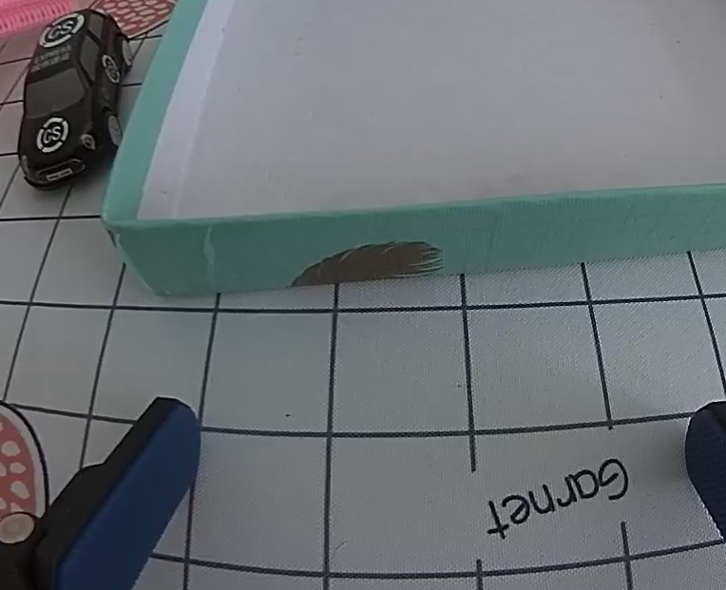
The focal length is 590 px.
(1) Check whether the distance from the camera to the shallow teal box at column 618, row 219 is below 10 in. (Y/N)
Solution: Y
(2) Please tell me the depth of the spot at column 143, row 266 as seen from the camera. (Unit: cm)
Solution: 12.7
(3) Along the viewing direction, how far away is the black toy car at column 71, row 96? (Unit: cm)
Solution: 15.6
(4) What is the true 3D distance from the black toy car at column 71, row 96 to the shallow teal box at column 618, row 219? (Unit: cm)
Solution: 15.7
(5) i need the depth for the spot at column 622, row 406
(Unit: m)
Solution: 0.115
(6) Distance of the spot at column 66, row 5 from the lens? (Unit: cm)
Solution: 21.0
